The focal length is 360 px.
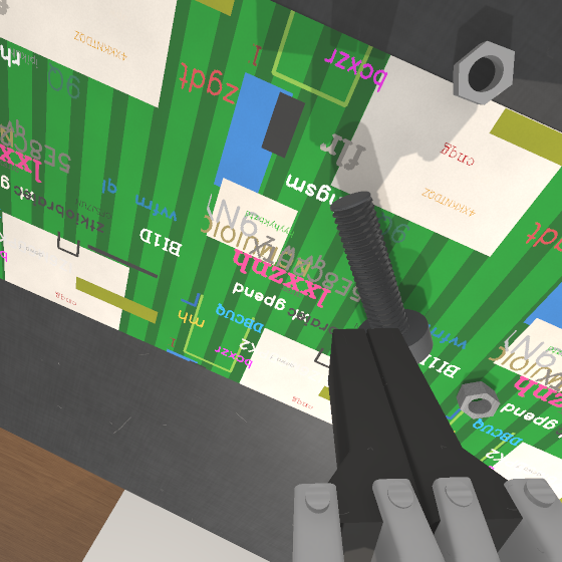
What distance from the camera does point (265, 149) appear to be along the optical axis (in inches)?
7.04

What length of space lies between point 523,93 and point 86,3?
197mm

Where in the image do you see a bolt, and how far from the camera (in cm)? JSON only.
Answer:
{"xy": [376, 273], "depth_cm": 16.8}

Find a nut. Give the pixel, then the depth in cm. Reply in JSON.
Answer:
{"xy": [499, 79], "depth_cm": 14.1}

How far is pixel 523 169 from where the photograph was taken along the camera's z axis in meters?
0.161

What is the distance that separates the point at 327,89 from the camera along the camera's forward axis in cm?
16.1

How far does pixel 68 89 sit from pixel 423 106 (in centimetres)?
17.6

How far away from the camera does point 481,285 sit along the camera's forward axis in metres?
0.190

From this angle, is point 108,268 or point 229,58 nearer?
point 229,58

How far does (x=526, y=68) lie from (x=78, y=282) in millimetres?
272

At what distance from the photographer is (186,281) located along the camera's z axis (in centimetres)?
22.6

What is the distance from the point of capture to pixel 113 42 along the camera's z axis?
17.0cm

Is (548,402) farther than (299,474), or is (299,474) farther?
(299,474)

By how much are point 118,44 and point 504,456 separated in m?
0.333

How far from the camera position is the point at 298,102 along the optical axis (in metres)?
0.166

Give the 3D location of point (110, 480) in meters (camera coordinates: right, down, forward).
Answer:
(-0.171, 0.201, 0.360)

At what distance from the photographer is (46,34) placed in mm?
174

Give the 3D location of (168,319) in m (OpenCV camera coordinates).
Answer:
(-0.077, 0.026, 0.244)

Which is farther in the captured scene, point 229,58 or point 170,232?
point 170,232
